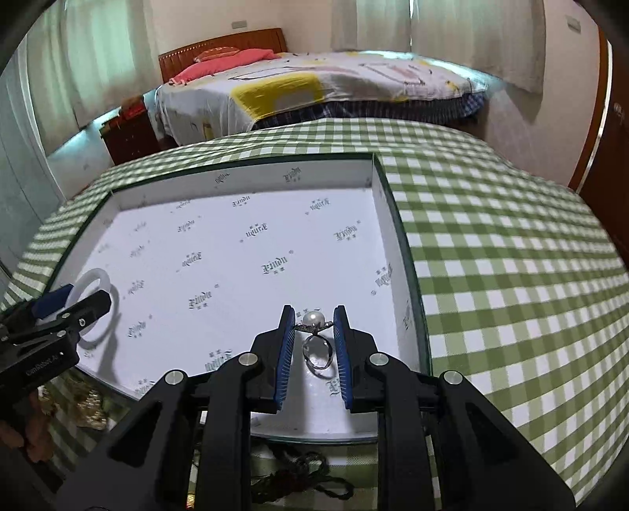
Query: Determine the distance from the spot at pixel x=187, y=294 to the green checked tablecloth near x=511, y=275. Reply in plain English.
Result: My estimate is 255 mm.
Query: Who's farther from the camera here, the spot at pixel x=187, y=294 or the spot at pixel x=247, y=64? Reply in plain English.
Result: The spot at pixel x=247, y=64 lies farther out.
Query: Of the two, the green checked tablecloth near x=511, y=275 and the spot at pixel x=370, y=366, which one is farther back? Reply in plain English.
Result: That would be the green checked tablecloth near x=511, y=275.
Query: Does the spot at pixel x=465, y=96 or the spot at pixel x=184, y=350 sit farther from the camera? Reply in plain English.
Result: The more distant is the spot at pixel x=465, y=96.
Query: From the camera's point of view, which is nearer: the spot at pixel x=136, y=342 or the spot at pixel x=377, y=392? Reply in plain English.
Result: the spot at pixel x=377, y=392
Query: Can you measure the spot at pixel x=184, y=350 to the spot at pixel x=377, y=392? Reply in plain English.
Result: ~125 mm
